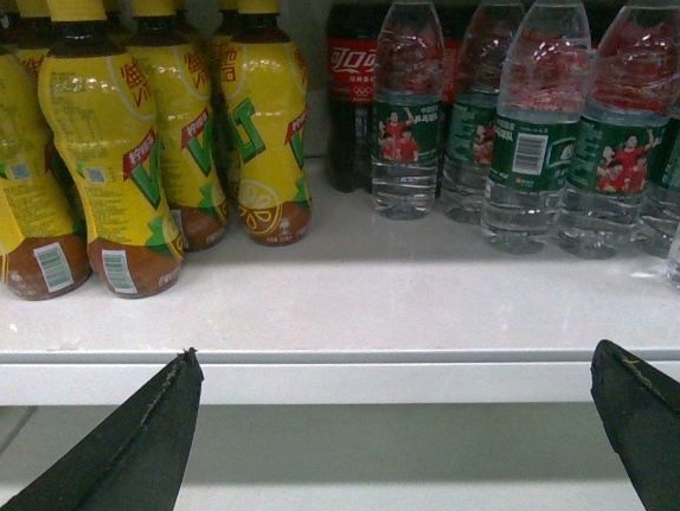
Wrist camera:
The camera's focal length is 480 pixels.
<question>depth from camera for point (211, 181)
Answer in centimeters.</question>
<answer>Approximately 40.1 centimeters.</answer>
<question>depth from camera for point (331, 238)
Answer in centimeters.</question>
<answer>Approximately 44.0 centimeters.</answer>
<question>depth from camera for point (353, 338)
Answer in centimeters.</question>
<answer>Approximately 31.6 centimeters.</answer>
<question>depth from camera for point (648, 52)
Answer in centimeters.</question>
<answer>Approximately 32.4 centimeters.</answer>
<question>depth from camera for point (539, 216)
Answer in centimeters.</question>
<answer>Approximately 39.0 centimeters.</answer>
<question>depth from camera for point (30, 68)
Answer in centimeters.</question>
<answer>Approximately 31.8 centimeters.</answer>
